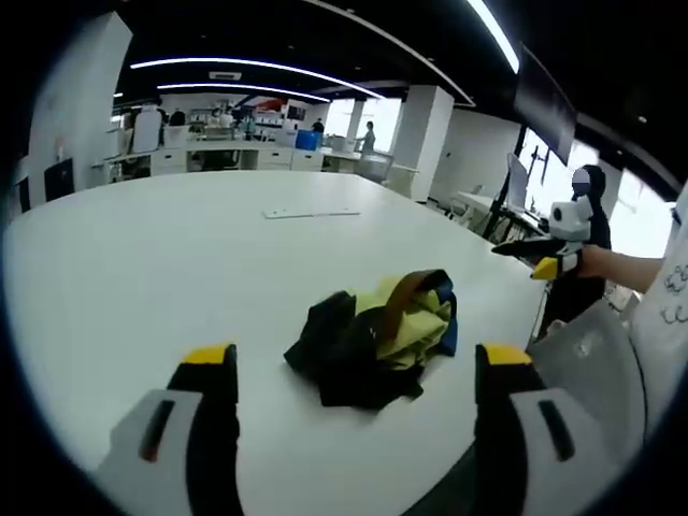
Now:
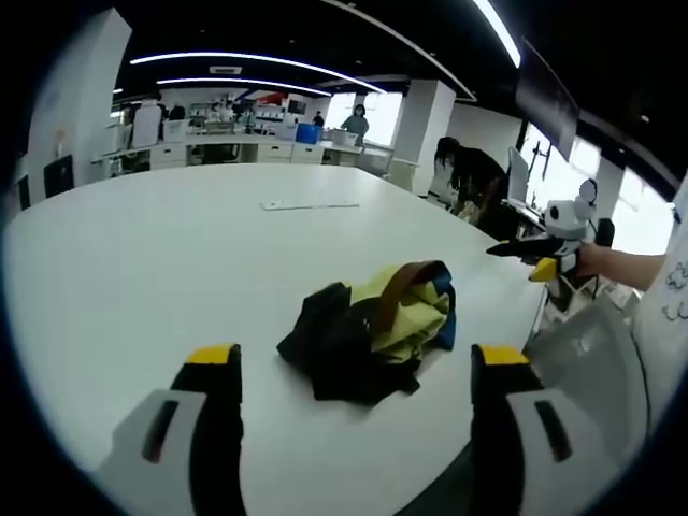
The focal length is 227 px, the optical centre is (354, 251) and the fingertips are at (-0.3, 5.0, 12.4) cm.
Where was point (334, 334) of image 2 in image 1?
[340, 342]
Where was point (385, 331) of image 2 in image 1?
[390, 339]
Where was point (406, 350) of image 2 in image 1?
[410, 357]
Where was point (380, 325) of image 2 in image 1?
[384, 333]
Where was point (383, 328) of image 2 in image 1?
[388, 336]
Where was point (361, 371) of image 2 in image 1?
[367, 377]
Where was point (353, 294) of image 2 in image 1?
[358, 303]
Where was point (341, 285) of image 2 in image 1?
[345, 294]
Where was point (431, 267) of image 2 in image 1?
[433, 275]
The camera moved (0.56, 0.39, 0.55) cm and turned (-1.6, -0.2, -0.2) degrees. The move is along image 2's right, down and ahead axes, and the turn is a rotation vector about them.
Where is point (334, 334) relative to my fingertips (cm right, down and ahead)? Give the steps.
In image 1: (340, 342)
Lens distortion: small
Without the rotation = (340, 342) rotated by (1.6, 0.2, 0.2) degrees = (341, 335)
Shift in x = 341 - 334 = 7 px, too small to triangulate
Depth ≈ 19.6 cm
Right of the camera ≈ -1.8 cm
Down from the camera ≈ 7.5 cm
Offset = (right, down, depth) - fingertips = (-1.8, 7.5, 19.6) - (-0.3, 5.0, 12.4) = (-1.5, 2.5, 7.2) cm
Between the fingers? no
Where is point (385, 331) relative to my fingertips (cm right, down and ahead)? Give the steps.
In image 1: (390, 339)
Lens distortion: small
Without the rotation = (390, 339) rotated by (1.6, 0.2, 0.2) degrees = (390, 332)
Shift in x = 390 - 385 = 5 px, too small to triangulate
Depth ≈ 19.5 cm
Right of the camera ≈ 2.8 cm
Down from the camera ≈ 7.2 cm
Offset = (right, down, depth) - fingertips = (2.8, 7.2, 19.5) - (-0.3, 5.0, 12.4) = (3.1, 2.2, 7.1) cm
Between the fingers? no
